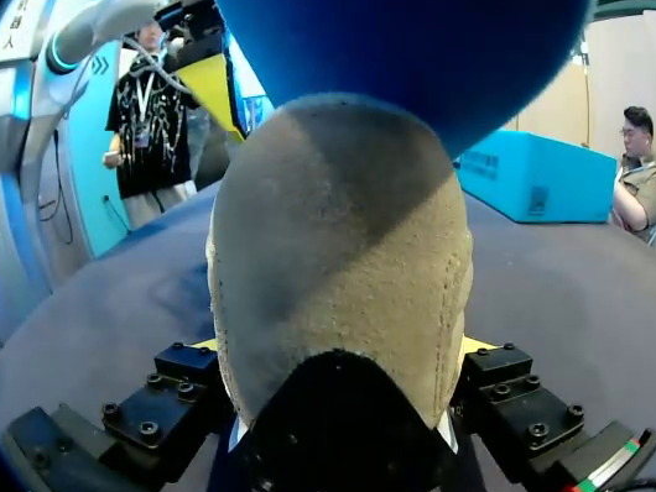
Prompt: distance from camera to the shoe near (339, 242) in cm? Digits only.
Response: 5.8

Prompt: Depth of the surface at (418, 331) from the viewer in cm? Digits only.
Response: 5.9

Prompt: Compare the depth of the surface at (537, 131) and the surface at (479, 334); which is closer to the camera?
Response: surface at (479, 334)

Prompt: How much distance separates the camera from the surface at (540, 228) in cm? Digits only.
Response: 30.2

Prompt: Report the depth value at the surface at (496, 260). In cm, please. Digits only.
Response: 23.4

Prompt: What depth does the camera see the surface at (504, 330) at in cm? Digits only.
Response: 14.5

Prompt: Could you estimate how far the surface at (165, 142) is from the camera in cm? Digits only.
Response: 98.0

